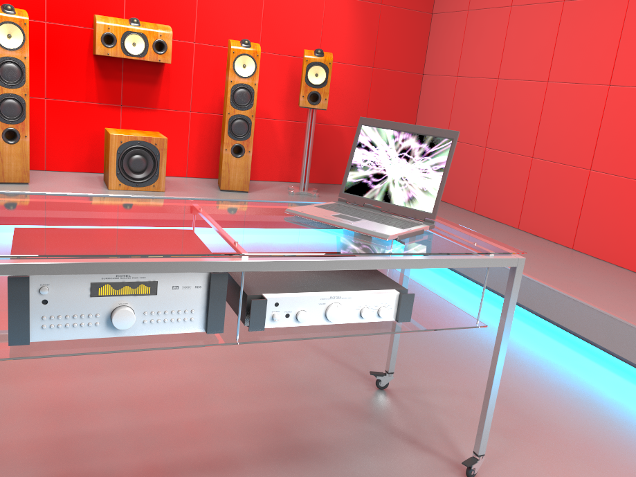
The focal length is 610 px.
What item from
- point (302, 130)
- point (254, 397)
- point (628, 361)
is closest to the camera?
point (254, 397)

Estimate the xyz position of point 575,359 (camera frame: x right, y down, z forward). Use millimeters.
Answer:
(1160, 546, 2755)

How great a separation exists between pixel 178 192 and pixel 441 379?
7.91 ft

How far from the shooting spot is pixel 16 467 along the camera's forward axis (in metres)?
1.61

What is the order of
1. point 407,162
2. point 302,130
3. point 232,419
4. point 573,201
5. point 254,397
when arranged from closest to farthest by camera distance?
1. point 407,162
2. point 232,419
3. point 254,397
4. point 573,201
5. point 302,130

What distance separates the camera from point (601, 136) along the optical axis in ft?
12.0

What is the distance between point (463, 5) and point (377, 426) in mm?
3879

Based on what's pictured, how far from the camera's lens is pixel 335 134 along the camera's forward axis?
17.0ft

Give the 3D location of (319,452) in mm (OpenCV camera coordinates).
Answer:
(4, 640, 1829)

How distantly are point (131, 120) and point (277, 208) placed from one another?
9.99ft

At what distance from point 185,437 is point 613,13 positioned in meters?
3.34

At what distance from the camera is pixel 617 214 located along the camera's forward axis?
3.54 metres

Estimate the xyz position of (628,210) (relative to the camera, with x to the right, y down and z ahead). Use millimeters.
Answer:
(1762, -157, 3474)

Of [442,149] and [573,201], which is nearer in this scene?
[442,149]

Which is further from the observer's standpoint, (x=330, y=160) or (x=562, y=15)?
(x=330, y=160)

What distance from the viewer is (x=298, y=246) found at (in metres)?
1.43

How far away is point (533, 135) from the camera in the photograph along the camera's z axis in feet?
13.6

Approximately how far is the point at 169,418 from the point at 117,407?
18 centimetres

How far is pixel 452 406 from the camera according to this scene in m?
2.20

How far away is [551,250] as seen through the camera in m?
3.75

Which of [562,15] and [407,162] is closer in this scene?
[407,162]

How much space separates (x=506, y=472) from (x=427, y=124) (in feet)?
12.7

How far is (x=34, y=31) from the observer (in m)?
4.11
